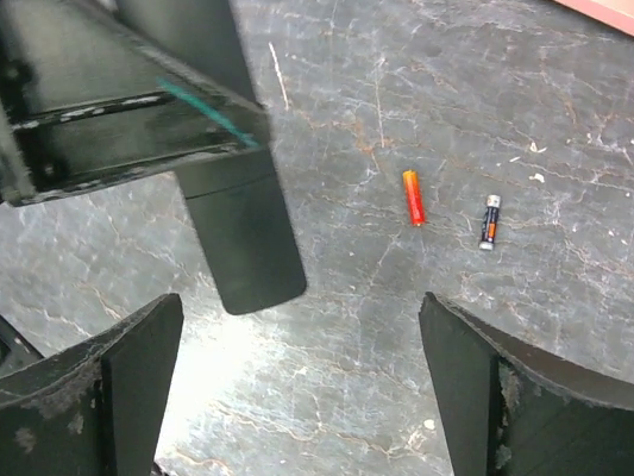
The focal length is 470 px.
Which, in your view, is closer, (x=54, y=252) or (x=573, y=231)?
(x=573, y=231)

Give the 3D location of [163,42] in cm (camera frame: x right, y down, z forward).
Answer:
(-5.1, -6.5, 15.4)

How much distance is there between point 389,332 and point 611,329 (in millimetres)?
156

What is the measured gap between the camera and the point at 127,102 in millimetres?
150

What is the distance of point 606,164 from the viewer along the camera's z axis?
357 millimetres

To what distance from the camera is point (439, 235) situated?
0.361 meters

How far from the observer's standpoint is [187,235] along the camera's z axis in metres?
0.386

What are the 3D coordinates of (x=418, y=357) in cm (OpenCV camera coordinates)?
(7.4, 8.8, 34.1)

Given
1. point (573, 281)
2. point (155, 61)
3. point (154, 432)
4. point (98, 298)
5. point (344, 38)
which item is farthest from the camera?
point (344, 38)

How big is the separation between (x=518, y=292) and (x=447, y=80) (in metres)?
0.181

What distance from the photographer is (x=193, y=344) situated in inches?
14.34

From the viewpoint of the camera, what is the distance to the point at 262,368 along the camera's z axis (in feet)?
1.159

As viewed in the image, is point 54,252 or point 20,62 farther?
point 54,252

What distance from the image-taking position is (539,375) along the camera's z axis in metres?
0.084

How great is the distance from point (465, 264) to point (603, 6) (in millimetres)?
225

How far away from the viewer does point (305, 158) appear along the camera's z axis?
389mm

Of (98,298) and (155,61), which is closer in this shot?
(155,61)

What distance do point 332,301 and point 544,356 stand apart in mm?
267

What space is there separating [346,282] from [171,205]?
0.163 metres

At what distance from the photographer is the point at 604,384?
7.8 cm

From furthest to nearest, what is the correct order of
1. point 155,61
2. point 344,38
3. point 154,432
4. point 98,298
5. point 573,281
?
1. point 344,38
2. point 98,298
3. point 573,281
4. point 155,61
5. point 154,432

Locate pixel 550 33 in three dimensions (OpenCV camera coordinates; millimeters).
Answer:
(192, -168, 388)

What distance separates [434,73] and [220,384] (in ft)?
1.007
